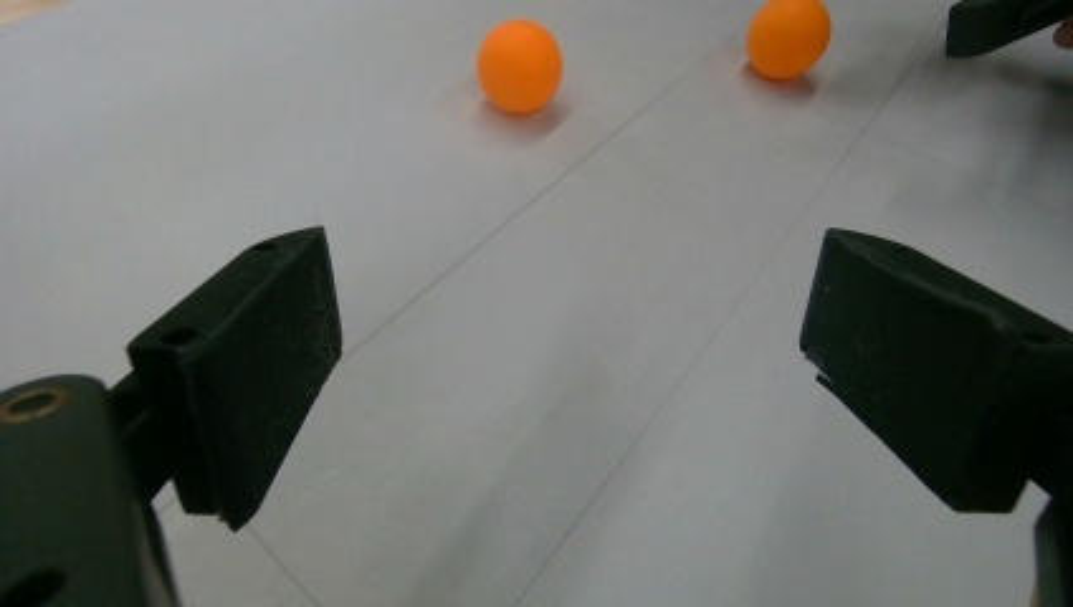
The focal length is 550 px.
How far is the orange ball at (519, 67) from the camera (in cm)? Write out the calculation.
True size ≈ 3.9 cm
Edges: (477, 67), (563, 67)
Size in pixels = 563 - 477 = 86 px
Distance = focal length · true size / size in pixels = 550 · 3.9 / 86 = 24.9 cm
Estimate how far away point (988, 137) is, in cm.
27.7
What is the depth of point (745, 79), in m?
0.30
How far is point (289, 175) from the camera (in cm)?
23.4
